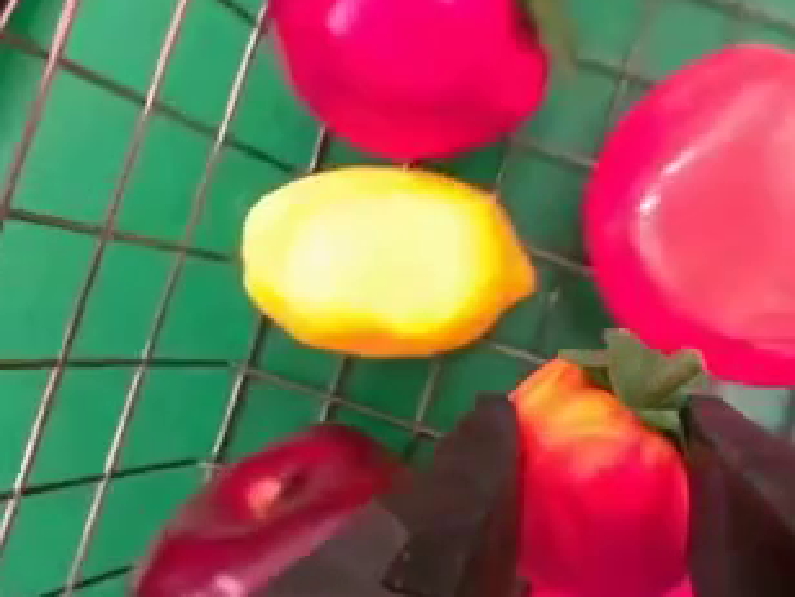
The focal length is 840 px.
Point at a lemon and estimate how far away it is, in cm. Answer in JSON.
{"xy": [380, 257], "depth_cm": 19.2}
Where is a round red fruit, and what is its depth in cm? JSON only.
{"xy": [406, 3], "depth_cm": 16.9}
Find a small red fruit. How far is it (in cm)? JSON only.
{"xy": [600, 489], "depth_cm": 9.6}
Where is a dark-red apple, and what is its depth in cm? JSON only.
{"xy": [249, 523], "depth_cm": 17.7}
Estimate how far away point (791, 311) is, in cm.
18.1
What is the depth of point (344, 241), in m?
0.191
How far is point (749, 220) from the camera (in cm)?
17.8
